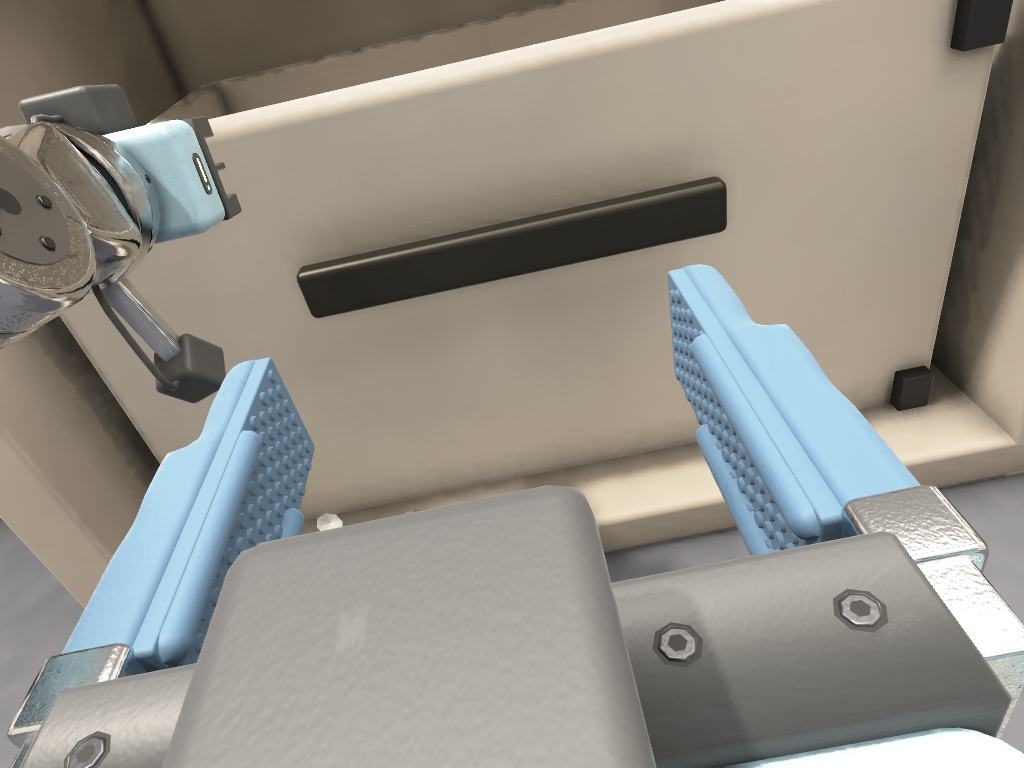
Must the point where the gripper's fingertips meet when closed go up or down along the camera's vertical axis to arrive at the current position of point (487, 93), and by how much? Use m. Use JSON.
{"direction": "up", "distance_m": 0.203}

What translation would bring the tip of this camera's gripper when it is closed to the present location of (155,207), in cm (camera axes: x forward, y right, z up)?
(14.2, -15.2, 7.4)

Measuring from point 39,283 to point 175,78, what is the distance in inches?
34.92

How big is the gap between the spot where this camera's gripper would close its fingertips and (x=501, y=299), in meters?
0.423

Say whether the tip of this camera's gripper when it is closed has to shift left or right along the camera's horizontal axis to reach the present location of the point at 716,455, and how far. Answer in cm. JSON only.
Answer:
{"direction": "right", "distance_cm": 4.7}

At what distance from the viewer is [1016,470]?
633mm

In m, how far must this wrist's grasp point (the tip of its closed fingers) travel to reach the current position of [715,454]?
0.057

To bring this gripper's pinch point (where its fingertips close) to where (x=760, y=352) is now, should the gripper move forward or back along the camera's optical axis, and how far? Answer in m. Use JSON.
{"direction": "back", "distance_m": 0.042}

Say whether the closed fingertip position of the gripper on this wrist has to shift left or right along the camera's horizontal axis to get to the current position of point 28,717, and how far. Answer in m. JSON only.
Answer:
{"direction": "left", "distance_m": 0.053}

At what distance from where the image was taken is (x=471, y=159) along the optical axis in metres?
0.506

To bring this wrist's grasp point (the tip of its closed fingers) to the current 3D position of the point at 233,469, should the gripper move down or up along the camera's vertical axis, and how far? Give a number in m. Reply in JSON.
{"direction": "down", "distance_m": 0.020}

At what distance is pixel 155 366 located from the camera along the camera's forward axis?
0.303 m

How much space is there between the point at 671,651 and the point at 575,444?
0.614 metres

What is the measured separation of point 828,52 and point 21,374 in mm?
669

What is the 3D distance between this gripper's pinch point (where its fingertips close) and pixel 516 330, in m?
0.439

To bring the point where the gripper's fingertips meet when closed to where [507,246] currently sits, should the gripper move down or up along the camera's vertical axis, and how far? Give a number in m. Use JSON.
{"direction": "up", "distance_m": 0.095}

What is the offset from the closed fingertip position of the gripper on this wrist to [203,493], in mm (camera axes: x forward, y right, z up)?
(-42, -46, -24)

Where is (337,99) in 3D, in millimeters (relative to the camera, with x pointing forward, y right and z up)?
(479, -124, 203)

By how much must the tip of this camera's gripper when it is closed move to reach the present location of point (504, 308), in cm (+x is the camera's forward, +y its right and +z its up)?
(42.3, 0.1, 6.1)

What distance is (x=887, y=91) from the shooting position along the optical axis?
50.1 centimetres
